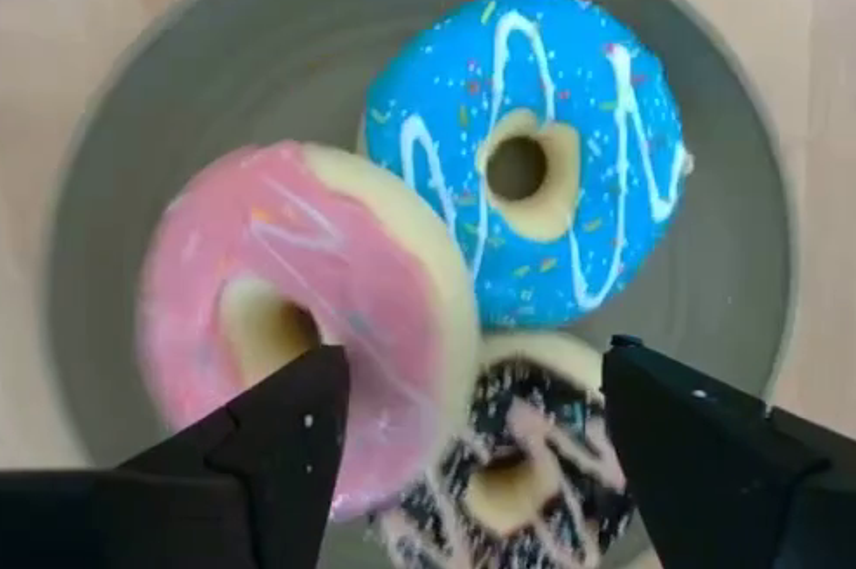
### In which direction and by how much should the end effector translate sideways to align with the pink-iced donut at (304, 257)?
33 millimetres left

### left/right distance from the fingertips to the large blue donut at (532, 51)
16 millimetres right

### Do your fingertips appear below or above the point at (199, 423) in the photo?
above

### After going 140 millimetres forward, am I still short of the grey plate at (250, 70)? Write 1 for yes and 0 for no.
0

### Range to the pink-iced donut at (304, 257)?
111 millimetres

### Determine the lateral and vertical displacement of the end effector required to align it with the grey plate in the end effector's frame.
55 millimetres left, 51 millimetres up

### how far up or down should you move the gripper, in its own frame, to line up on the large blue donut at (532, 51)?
56 millimetres up

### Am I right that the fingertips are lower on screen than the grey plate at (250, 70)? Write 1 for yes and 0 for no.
1

